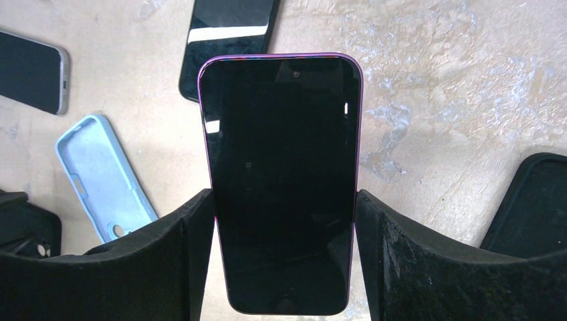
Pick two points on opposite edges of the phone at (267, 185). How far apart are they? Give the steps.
Actual size ~ 6.9 cm
Edges: (212, 186), (356, 184)
Apparent size = sqrt((356 - 212)**2 + (186 - 184)**2) = 144 px
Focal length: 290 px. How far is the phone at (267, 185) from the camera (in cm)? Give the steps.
Depth = focal length * actual size / apparent size = 290 * 6.9 / 144 = 13.9 cm
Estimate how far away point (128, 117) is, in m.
0.288
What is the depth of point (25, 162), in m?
0.348
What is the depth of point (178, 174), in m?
0.281
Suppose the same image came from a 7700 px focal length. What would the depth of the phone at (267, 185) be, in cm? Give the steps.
Depth = focal length * actual size / apparent size = 7700 * 6.9 / 144 = 369.0 cm
